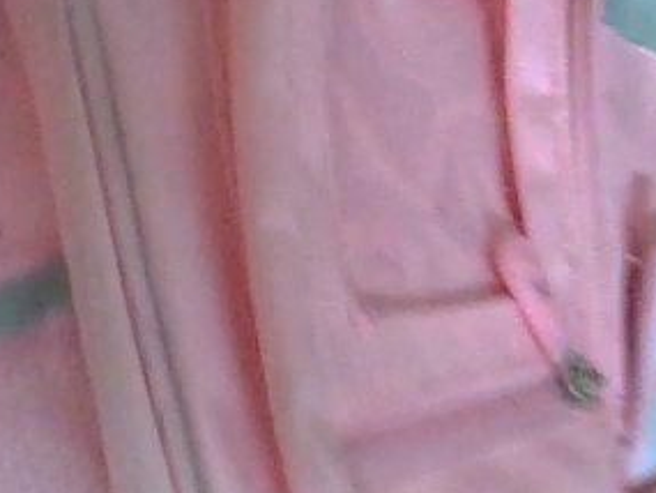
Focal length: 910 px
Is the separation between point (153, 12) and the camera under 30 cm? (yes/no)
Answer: Yes.
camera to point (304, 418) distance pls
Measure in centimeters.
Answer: 15.7 cm.
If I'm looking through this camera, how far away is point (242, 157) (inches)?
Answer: 6.3 in.
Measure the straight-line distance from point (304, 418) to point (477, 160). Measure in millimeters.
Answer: 81 mm.
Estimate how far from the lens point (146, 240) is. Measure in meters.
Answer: 0.144 m.
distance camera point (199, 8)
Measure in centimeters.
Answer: 16.0 cm.
